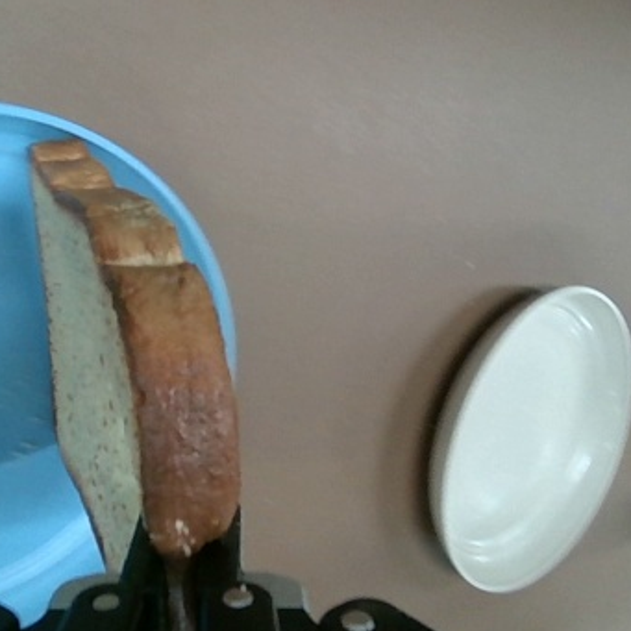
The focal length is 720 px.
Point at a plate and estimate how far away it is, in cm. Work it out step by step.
Pixel: (537, 408)
Opposite edges: (480, 588), (580, 287)
Size in the image = √((580 − 480)² + (588 − 287)²) = 317 px
Real size ≈ 19.7 cm
Depth = focal length × real size / size in the image = 720 × 19.7 / 317 = 44.7 cm
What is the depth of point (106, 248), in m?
0.141
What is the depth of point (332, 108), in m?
0.330
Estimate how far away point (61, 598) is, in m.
0.125
